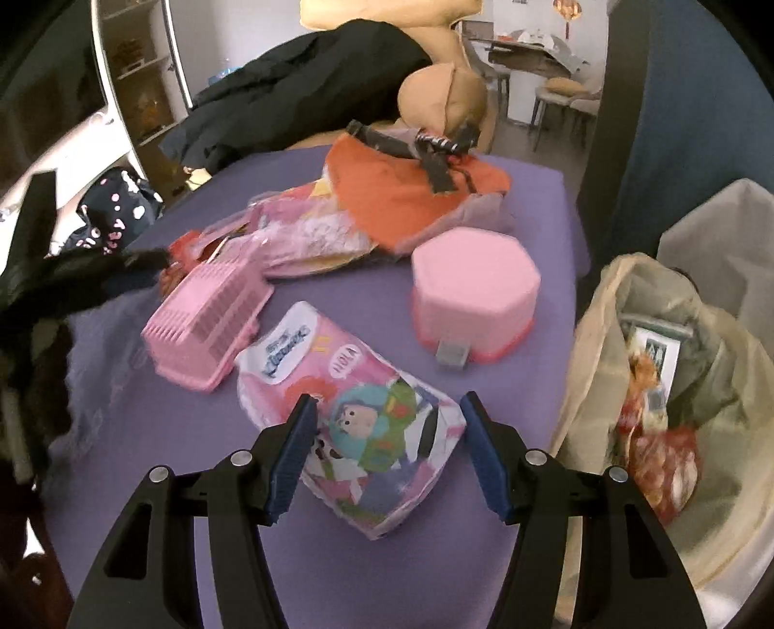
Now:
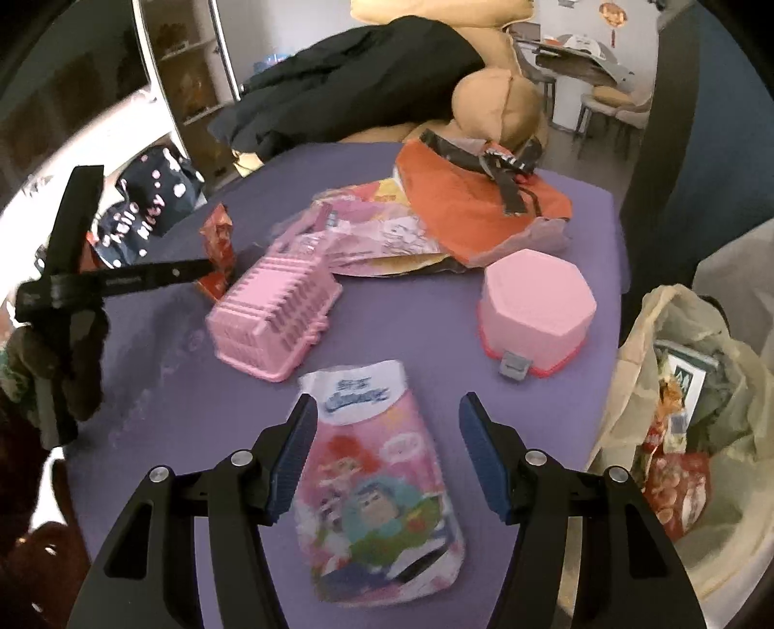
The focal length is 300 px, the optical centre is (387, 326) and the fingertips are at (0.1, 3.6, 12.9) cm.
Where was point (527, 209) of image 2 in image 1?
[457, 187]
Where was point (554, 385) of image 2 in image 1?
[501, 370]
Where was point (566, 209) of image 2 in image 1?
[502, 183]
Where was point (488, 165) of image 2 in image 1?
[418, 149]
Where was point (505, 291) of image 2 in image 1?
[433, 271]
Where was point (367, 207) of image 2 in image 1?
[296, 206]
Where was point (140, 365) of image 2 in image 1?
[92, 385]
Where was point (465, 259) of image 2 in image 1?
[391, 245]
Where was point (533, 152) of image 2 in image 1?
[468, 133]
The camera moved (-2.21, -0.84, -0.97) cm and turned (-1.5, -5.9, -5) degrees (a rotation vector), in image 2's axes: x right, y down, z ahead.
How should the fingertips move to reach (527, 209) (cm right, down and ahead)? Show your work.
Match in image 1: (457, 187)
Lens distortion: too large to triangulate
Depth ≈ 16.6 cm
Right of the camera ≈ 8.9 cm
Down from the camera ≈ -7.4 cm
Offset = (right, down, depth) - fingertips = (8.9, -7.4, 16.6) - (0.1, 3.6, 12.9) = (8.8, -11.0, 3.7) cm
If I closed now, would that point be between the fingertips? no
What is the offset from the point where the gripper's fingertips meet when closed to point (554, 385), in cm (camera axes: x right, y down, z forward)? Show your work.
Match in image 1: (501, 370)
Lens distortion: too large to triangulate
Depth ≈ 14.0 cm
Right of the camera ≈ 8.9 cm
Down from the camera ≈ 3.2 cm
Offset = (right, down, depth) - fingertips = (8.9, 3.2, 14.0) - (0.1, 3.6, 12.9) = (8.8, -0.4, 1.1) cm
If I closed now, would that point be between the fingertips? no
